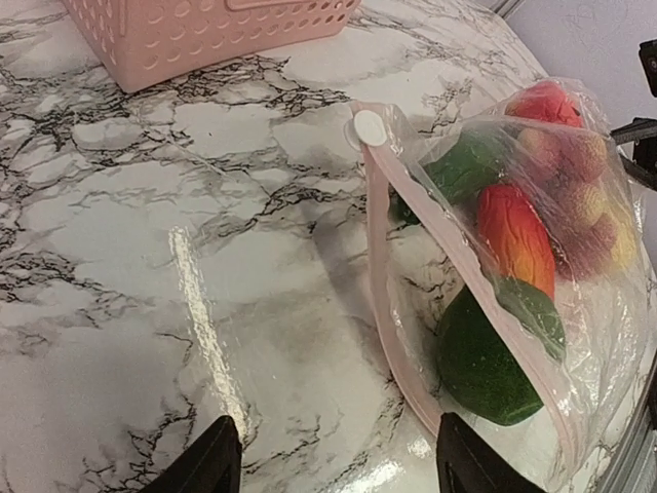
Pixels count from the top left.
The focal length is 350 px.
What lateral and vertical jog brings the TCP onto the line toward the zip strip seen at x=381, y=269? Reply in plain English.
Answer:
Before approaching the zip strip seen at x=381, y=269, the arm must first move 1 in to the right and 0 in up.
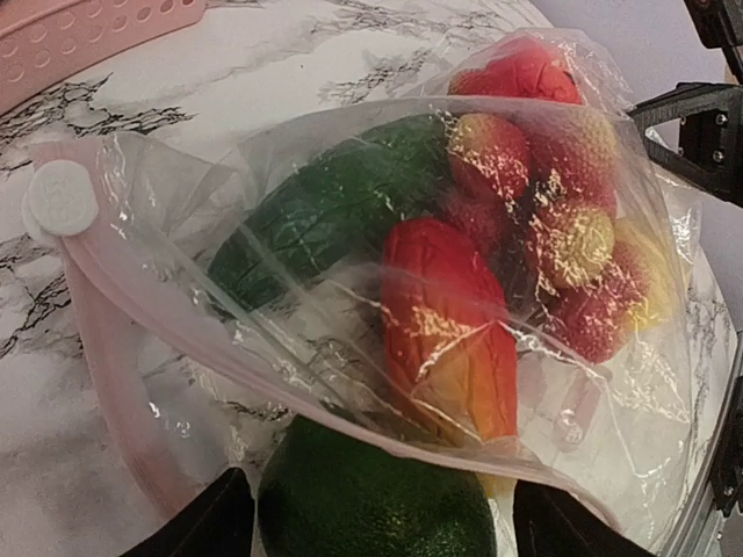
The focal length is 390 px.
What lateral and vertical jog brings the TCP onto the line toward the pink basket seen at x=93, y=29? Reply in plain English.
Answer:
Before approaching the pink basket seen at x=93, y=29, the arm must first move 5 in to the left and 6 in up.
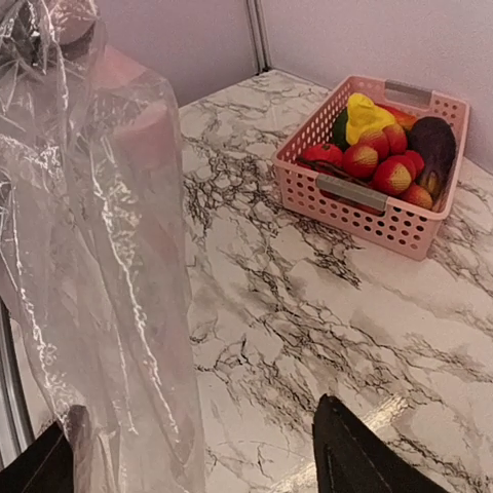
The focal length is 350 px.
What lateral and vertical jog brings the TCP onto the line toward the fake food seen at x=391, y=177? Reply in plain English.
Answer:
Before approaching the fake food seen at x=391, y=177, the arm must first move 8 in to the right and 0 in up.
